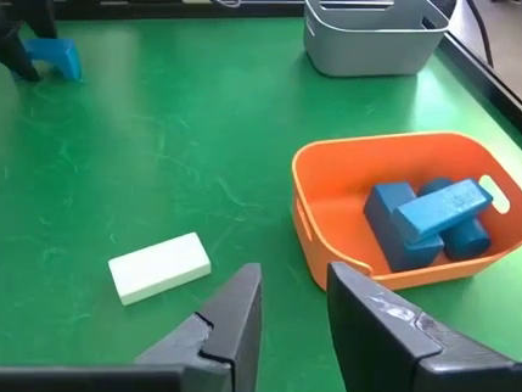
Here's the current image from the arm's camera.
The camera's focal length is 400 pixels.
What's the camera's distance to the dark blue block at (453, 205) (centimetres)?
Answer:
27.1
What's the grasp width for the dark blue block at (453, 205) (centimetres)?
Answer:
2.7
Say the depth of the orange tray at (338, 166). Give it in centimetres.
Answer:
29.4
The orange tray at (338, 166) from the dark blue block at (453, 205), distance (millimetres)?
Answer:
83
